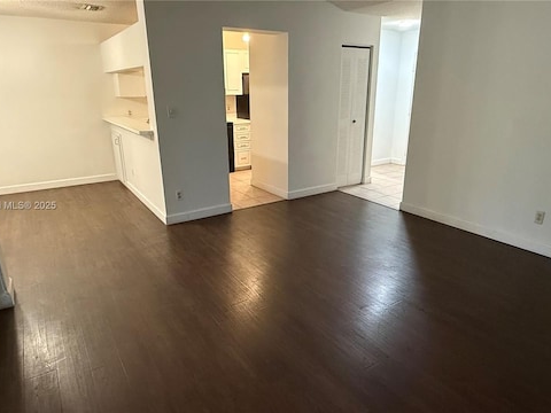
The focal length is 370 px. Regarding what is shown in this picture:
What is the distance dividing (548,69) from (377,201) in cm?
229

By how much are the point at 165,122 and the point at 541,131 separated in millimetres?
3395

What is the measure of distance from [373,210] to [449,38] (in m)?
1.96

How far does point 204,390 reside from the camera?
1820 mm

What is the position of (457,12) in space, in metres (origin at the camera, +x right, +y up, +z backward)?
(1.70, 1.82, -3.45)

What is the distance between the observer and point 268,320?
2.35 m

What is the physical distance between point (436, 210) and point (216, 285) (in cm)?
260

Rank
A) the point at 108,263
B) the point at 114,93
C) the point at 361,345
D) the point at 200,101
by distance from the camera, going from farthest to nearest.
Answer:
the point at 114,93 > the point at 200,101 > the point at 108,263 > the point at 361,345

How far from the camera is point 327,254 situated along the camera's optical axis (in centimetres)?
329

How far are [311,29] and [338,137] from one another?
1.41 meters

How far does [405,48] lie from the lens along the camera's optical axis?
6.47 meters

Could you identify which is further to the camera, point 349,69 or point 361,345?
point 349,69

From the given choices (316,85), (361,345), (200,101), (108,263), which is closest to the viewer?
(361,345)

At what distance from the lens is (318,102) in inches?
185

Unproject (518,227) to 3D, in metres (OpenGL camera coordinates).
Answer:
(2.23, -0.19, -3.37)

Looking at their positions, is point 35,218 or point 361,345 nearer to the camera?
point 361,345

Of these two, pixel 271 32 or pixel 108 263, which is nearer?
pixel 108 263

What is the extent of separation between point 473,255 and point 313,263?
1.42 m

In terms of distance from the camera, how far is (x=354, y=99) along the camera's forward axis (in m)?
5.03

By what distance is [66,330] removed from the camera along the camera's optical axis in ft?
7.45

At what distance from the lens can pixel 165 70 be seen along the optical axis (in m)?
3.57

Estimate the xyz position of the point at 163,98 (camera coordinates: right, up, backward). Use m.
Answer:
(-1.10, 1.07, -3.64)

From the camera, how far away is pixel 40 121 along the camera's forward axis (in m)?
5.22
